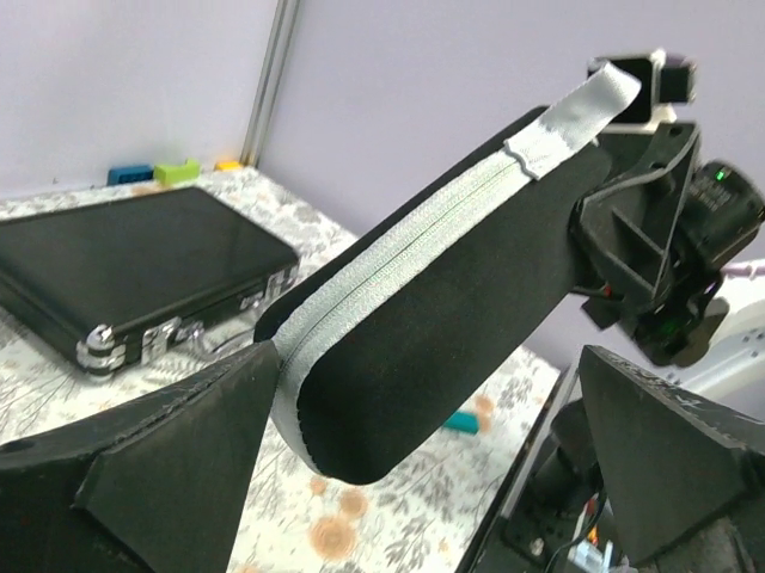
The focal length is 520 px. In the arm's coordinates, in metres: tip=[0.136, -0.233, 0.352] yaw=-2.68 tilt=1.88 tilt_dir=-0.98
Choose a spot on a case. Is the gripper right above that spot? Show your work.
Case: at (439, 324)
Where the gripper would land: (399, 408)
Error right in the image ≈ 0.005 m
Error up in the image ≈ 0.019 m
Image right, in the arm's axes = (cos(yaw), sin(yaw)) = (cos(-2.68), sin(-2.68)) = (-0.895, -0.445)
Image up, in the arm's axes = (-sin(yaw), cos(yaw)) = (0.445, -0.895)
Move = error right × image right + error up × image up = 0.005 × (-0.895, -0.445) + 0.019 × (0.445, -0.895) = (0.004, -0.019) m
New position = tip + move = (0.136, -0.233) + (0.004, -0.019) = (0.140, -0.252) m
Distance to move = √(0.004² + (-0.019)²) = 0.019 m
Lined up (within 0.02 m)? 0.019 < 0.02, so yes
